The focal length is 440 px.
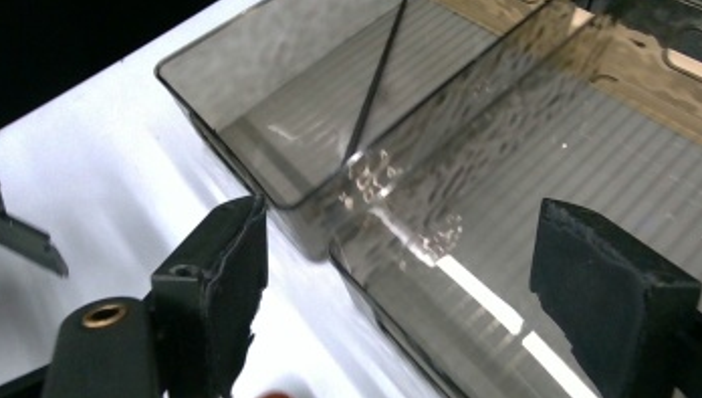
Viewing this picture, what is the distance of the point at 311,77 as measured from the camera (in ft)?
1.23

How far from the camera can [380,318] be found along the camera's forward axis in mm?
207

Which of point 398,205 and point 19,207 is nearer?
point 398,205

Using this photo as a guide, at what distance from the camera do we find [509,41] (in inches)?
10.36

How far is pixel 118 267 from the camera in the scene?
311 millimetres

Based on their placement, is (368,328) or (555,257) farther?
(368,328)

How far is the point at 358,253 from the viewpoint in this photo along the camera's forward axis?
0.24 m

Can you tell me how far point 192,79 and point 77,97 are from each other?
17.3 centimetres

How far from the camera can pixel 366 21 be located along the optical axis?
392 mm

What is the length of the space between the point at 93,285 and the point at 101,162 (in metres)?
0.11

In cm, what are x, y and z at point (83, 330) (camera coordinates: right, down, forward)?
(-3.7, 1.8, 6.1)

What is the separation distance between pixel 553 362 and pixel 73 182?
0.37 metres

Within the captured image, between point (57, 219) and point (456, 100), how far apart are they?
31.1 centimetres

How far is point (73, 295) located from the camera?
30.4 centimetres

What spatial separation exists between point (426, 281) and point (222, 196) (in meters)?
0.16

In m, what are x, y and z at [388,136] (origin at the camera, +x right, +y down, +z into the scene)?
(0.020, -0.034, 0.235)

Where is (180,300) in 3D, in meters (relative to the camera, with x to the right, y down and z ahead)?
(-0.025, 0.015, 0.065)

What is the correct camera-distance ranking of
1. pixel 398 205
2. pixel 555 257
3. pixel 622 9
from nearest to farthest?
pixel 555 257 < pixel 398 205 < pixel 622 9

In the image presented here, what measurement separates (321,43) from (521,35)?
6.75 inches

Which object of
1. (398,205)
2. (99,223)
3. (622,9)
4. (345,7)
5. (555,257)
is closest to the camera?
(555,257)

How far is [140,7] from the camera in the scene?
57.7 centimetres

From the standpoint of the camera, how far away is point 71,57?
1.771 ft

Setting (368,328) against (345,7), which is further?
(345,7)
